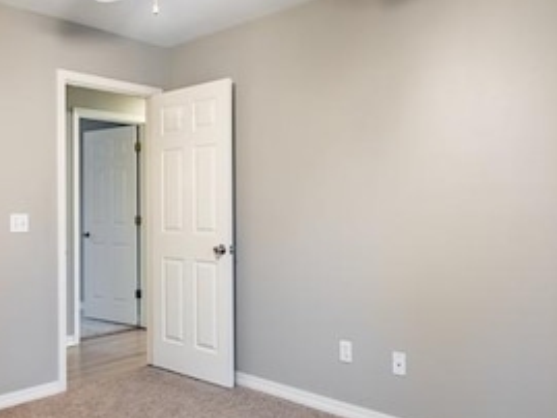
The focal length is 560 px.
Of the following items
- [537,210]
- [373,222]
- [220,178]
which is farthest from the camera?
[220,178]

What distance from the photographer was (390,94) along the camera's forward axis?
10.3 feet

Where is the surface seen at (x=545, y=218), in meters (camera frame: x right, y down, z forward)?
(1.13, 0.05, 2.65)

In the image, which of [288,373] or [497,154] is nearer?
[497,154]

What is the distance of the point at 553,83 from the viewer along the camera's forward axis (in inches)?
104

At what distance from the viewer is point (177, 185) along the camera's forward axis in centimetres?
399

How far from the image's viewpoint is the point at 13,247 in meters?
3.24

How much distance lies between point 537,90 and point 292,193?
1416 millimetres

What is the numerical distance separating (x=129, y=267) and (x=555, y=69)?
4239mm

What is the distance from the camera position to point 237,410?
10.8ft

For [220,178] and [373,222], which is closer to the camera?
[373,222]

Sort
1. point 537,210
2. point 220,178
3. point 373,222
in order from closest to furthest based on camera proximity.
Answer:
point 537,210 → point 373,222 → point 220,178

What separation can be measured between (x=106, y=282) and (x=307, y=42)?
11.8ft

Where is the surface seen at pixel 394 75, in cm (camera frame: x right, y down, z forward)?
(58, -70, 313)

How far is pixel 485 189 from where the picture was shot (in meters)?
2.82

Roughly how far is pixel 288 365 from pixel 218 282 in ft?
2.31

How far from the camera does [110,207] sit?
5.80m

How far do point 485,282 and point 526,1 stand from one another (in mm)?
1278

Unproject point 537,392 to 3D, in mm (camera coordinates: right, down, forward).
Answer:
(1114, 814, 2661)

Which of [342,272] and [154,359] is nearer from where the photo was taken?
[342,272]

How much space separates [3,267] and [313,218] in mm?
1896

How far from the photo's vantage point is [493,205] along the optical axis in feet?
9.16

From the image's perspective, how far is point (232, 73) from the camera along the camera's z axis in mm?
3867
